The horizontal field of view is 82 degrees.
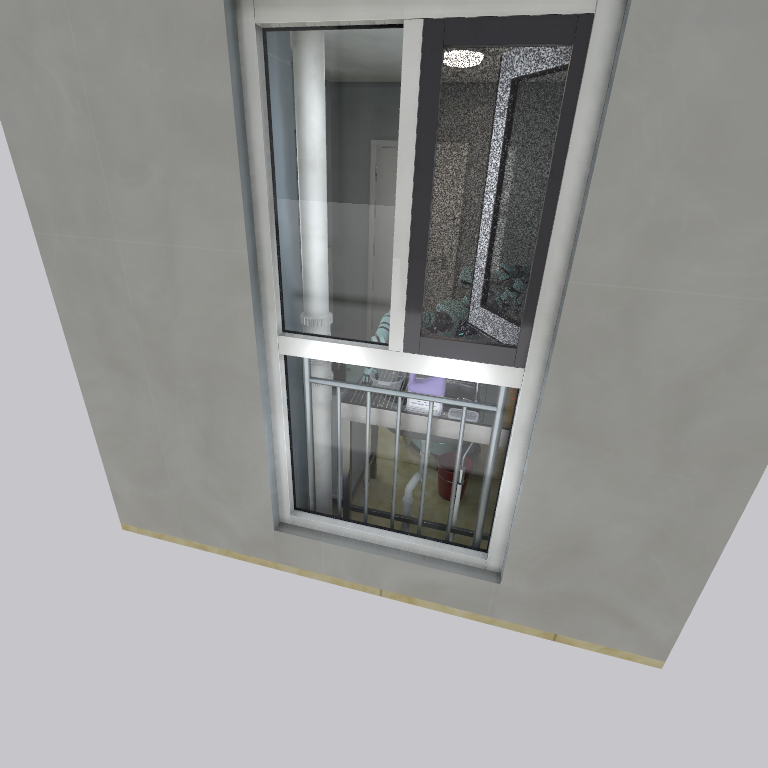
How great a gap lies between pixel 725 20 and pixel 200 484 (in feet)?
7.914

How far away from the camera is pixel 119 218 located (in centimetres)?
163.3

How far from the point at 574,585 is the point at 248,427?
1514mm

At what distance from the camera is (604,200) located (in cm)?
121.7

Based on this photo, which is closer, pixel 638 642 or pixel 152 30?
pixel 152 30

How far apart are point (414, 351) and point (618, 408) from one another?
2.334ft

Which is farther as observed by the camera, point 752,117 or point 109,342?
point 109,342

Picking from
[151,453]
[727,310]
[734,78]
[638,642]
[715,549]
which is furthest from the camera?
[151,453]

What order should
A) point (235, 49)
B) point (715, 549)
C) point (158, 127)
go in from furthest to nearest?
point (715, 549), point (158, 127), point (235, 49)

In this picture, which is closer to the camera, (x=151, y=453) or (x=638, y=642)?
(x=638, y=642)

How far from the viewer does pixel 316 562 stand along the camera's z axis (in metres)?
2.155

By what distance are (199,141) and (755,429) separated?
199.3 centimetres

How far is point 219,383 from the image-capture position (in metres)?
1.840

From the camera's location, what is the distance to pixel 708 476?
4.821 feet

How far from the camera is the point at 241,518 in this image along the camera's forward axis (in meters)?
2.161

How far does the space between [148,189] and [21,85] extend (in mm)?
538

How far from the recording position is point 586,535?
5.545 feet

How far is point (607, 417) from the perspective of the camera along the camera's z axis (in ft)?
4.834

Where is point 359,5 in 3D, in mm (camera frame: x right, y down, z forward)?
(-68, -1053, 1223)

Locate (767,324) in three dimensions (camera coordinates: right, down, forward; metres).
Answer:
(1.083, -0.168, 1.241)

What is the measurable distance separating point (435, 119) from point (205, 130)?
0.738 meters

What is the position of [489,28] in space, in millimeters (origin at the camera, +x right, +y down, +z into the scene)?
(281, -947, 1172)

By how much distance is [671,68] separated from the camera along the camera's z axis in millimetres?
1067
